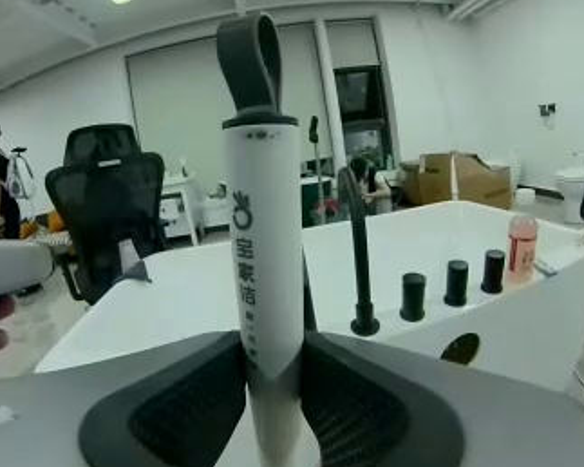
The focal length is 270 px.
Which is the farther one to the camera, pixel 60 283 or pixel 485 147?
pixel 485 147

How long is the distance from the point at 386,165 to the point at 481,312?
327.0 centimetres

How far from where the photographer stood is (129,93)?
2.788 meters

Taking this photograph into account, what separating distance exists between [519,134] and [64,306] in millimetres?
5090

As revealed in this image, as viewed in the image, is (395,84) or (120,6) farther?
(395,84)

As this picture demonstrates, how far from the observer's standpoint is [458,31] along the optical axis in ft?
9.311

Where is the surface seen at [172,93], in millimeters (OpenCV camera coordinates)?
(-1491, -1723, 2914)

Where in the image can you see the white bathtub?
(546, 314)

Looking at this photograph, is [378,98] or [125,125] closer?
[125,125]

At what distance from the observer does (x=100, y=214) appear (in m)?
0.974

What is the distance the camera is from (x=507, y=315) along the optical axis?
49.7 cm

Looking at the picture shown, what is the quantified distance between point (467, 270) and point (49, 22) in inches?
136.24

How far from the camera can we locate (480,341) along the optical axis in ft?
1.655

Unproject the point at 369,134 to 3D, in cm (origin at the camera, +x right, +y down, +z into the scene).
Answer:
(105.0, -128.7, 339.9)

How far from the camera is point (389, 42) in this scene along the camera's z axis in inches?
112.56

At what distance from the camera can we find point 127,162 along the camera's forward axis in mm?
979

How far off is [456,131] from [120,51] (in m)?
4.552

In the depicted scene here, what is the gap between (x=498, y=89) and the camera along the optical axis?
281.9 centimetres
